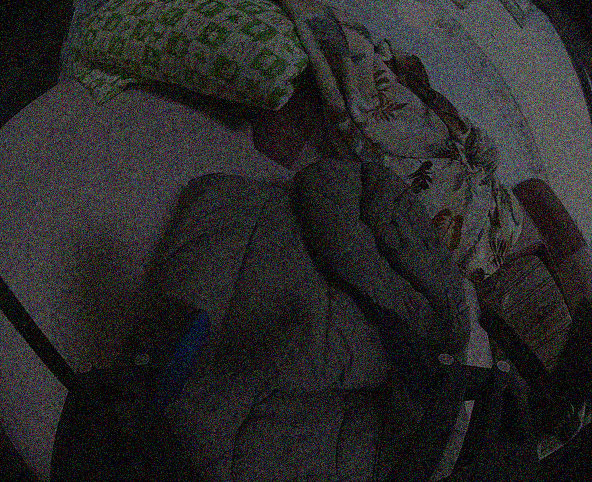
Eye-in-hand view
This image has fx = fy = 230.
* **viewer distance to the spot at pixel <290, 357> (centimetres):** 13.9
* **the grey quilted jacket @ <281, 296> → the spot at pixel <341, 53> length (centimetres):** 34.4
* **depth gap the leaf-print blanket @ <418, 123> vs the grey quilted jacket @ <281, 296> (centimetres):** 21.8
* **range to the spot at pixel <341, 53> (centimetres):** 24.3
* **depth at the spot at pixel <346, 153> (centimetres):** 36.1
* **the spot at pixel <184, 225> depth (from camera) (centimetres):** 16.4
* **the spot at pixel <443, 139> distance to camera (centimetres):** 38.9
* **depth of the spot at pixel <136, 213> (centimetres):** 19.9
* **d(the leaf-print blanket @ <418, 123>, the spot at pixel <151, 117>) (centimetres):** 50.6
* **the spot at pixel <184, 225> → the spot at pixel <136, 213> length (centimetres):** 9.1
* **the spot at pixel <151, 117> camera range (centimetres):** 26.6
